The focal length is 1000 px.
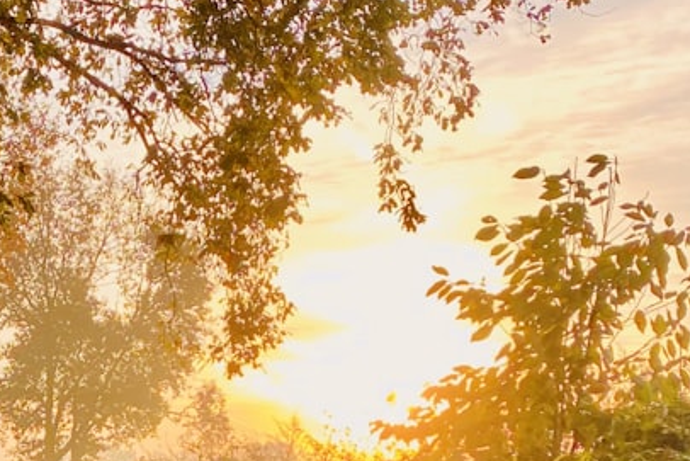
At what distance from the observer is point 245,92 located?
39.8ft

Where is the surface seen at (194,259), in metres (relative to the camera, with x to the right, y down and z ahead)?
(-2.03, 0.39, 13.35)

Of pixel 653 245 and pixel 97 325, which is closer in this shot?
pixel 653 245

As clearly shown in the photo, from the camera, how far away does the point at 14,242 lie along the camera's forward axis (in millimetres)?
18884

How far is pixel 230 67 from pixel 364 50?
1661mm

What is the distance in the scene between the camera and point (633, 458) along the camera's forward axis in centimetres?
1050

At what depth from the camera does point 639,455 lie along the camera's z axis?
11154 mm

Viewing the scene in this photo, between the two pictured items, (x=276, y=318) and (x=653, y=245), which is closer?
(x=653, y=245)

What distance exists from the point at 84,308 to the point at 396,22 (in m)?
30.6

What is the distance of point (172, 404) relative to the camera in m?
42.8

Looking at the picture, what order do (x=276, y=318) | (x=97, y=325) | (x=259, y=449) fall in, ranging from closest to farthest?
(x=276, y=318) → (x=259, y=449) → (x=97, y=325)

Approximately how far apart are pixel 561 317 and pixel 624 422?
1094 millimetres

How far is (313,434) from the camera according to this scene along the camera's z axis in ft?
80.0

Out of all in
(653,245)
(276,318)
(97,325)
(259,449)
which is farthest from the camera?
(97,325)

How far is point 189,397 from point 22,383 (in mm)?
7291

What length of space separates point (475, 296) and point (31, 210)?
8.94 metres

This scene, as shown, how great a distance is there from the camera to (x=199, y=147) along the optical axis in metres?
13.6

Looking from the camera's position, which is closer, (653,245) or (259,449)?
(653,245)

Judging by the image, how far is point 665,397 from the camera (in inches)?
175

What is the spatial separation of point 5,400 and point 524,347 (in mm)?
38953

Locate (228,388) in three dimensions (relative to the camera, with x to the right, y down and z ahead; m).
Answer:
(-4.92, 6.64, 41.42)

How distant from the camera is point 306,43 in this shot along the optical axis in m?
11.4

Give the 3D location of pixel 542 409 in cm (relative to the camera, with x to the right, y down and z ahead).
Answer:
(81, 74, 420)
